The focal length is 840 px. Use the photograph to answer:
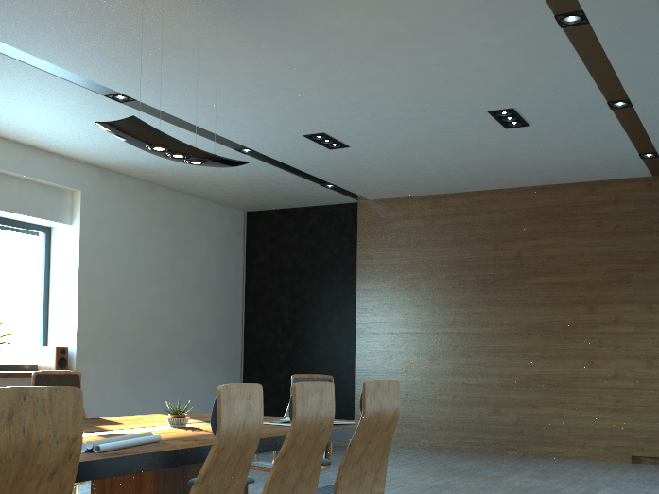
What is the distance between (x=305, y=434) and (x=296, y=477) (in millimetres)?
252

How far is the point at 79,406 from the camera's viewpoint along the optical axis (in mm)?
2719

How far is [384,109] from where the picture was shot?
27.4ft

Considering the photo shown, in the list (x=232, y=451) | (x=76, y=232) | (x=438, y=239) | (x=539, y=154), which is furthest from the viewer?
(x=438, y=239)

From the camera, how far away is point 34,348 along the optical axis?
10.5 meters

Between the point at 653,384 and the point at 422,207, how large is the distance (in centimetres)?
407

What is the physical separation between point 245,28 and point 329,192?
19.5ft

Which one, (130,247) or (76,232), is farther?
(130,247)

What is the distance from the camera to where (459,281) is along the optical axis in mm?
11987

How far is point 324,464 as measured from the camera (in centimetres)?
462

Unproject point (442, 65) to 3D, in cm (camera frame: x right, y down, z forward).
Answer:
(94, -150, 716)

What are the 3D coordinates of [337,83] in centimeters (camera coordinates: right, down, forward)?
(7, -145, 764)

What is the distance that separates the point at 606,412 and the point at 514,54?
228 inches

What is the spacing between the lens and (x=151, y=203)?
1190 centimetres

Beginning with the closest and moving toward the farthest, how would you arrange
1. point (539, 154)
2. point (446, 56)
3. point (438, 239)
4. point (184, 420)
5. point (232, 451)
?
point (232, 451)
point (184, 420)
point (446, 56)
point (539, 154)
point (438, 239)

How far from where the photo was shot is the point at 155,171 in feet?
36.7

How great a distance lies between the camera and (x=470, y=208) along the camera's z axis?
12.1m

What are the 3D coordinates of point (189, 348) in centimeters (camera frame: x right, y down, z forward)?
(-209, 151, 1245)

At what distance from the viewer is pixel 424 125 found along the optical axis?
887 centimetres

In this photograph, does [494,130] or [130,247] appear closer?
[494,130]

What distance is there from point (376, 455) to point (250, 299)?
8951 mm

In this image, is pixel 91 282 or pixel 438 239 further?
pixel 438 239

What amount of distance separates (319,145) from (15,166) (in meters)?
3.51
